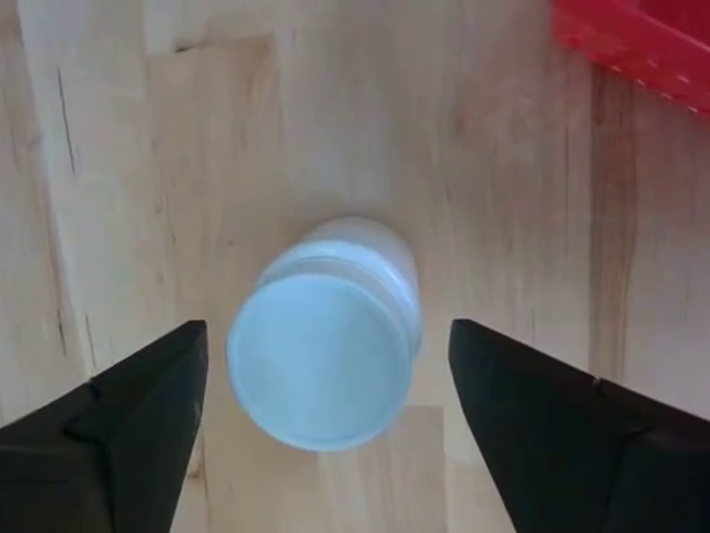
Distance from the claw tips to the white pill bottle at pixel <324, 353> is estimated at 2 centimetres.
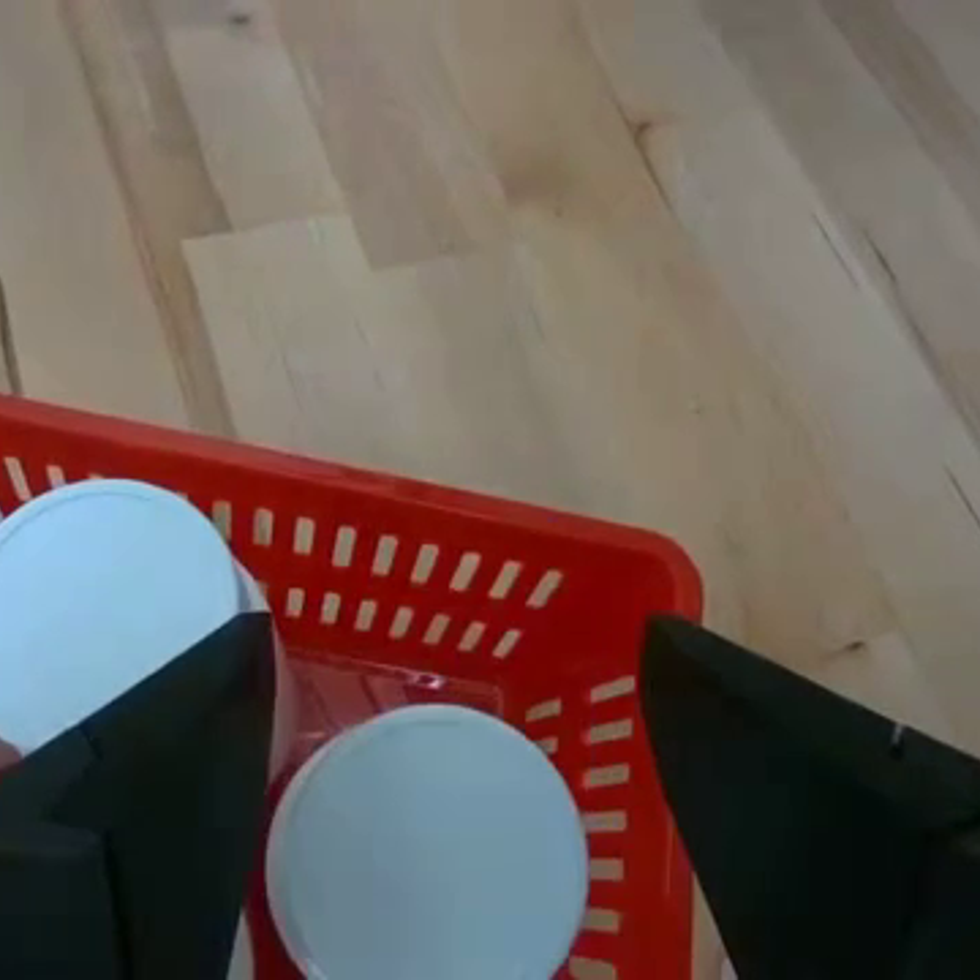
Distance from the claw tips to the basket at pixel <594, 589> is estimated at 4 centimetres.
